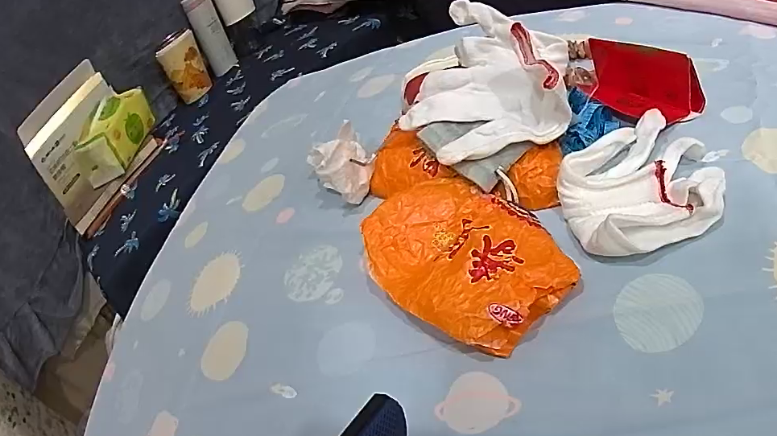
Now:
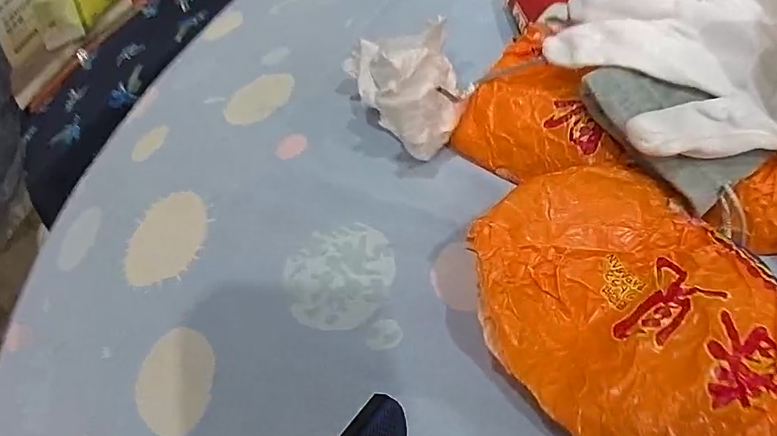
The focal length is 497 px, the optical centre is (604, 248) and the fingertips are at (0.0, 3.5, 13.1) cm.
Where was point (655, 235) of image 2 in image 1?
[461, 207]
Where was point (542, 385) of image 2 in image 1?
[396, 292]
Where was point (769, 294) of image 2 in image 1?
[519, 222]
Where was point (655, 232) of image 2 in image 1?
[461, 206]
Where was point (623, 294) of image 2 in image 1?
[445, 243]
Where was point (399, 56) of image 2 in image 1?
[323, 147]
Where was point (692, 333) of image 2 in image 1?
[465, 249]
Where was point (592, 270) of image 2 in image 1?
[426, 233]
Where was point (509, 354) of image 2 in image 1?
[383, 282]
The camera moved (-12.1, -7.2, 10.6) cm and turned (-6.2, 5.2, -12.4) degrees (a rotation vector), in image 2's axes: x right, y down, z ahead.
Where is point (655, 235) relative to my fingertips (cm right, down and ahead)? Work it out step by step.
Match in image 1: (461, 207)
Lens distortion: small
Corrected for the turn = (461, 207) rotated by (6.2, -5.2, 12.4) degrees = (427, 114)
Disparity in x = 427 - 655 = -228 px
Pixels from centre = 427 - 604 = -177 px
Depth = (focal length * move right - pixels from centre * move ahead) / disparity = (497 * (-12.1) - (-177) * 10.6) / (-228) = (-6013.7 - (-1876.2)) / (-228) = -4137.5 / (-228) = 18.1 cm
Right of the camera = (x - centre x) * depth / focal length = (655 - 604) * 18.1 / 497 = 1.9 cm
Down from the camera = (y - centre y) * depth / focal length = (235 - 248) * 18.1 / 497 = -0.5 cm
From the fingertips = (right, down, depth) - fingertips = (1.9, -0.5, 18.1) - (0.0, 3.5, 13.1) = (1.9, -4.0, 5.0) cm
Between the fingers? no
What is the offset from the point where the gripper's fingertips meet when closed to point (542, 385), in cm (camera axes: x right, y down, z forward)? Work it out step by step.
Match in image 1: (396, 292)
Lens distortion: too large to triangulate
Depth ~ 14.1 cm
Right of the camera = (x - centre x) * depth / focal length = (542 - 604) * 14.1 / 497 = -1.8 cm
Down from the camera = (y - centre y) * depth / focal length = (385 - 248) * 14.1 / 497 = 3.9 cm
From the fingertips = (right, down, depth) - fingertips = (-1.8, 3.9, 14.1) - (0.0, 3.5, 13.1) = (-1.8, 0.4, 1.0) cm
Between the fingers? maybe
